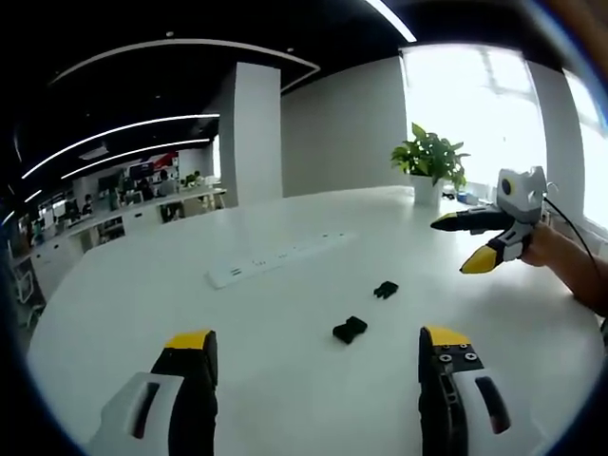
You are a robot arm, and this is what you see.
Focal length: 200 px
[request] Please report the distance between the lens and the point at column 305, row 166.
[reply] About 316.3 cm
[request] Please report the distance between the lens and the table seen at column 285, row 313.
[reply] About 20.5 cm
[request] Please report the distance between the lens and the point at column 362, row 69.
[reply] About 196.5 cm
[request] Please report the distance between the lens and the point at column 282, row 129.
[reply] About 327.5 cm
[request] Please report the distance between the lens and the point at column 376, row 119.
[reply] About 213.8 cm
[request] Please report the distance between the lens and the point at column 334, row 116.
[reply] About 251.3 cm
